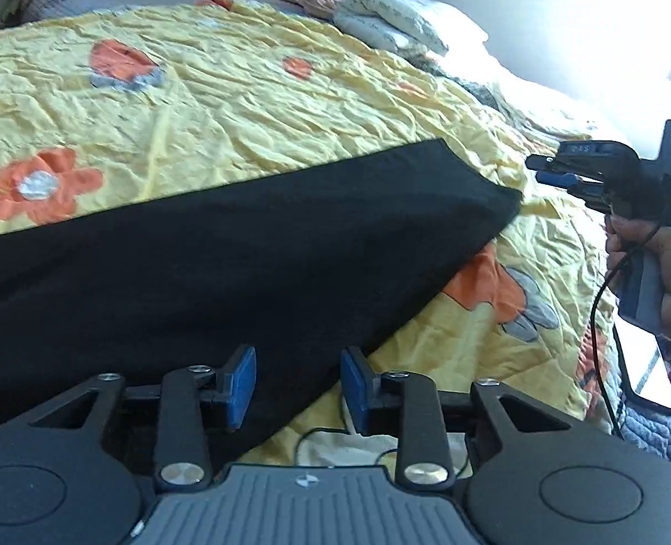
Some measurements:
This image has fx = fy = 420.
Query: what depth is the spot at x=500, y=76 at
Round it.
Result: 38 inches
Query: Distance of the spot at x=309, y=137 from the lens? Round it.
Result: 16 inches
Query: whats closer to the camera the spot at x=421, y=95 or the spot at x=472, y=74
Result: The spot at x=421, y=95
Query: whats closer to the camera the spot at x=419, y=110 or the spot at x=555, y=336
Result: The spot at x=555, y=336
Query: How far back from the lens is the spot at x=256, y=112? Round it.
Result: 16 inches
